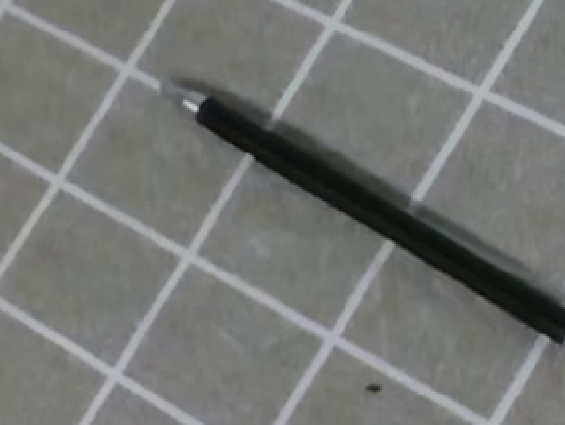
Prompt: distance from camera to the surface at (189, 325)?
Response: 33.1 cm

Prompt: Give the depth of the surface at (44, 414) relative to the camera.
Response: 32.9 cm

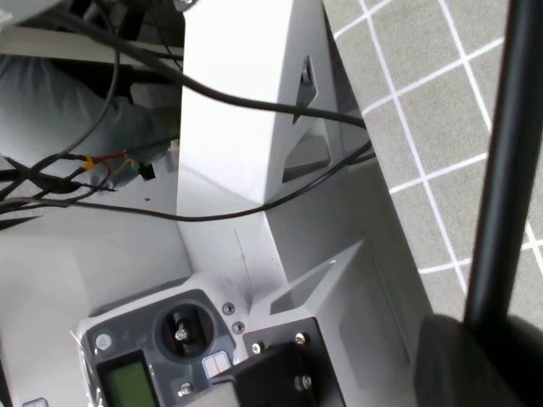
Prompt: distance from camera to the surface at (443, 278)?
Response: 29.0 cm

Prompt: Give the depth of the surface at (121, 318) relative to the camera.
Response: 48.6 cm

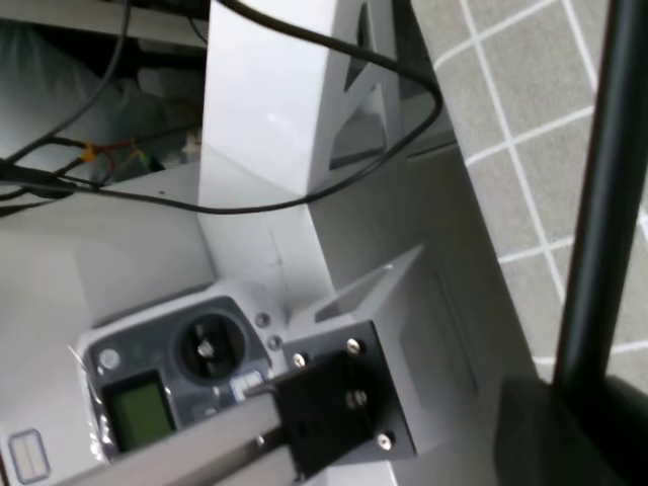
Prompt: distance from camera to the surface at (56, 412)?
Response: 54.1 cm

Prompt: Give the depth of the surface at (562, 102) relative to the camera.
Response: 25.9 cm

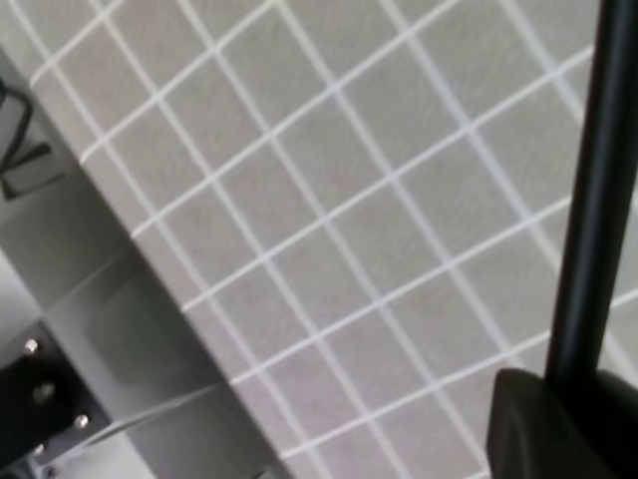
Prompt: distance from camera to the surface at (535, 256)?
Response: 26.5 cm

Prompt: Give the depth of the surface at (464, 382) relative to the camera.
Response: 29.2 cm

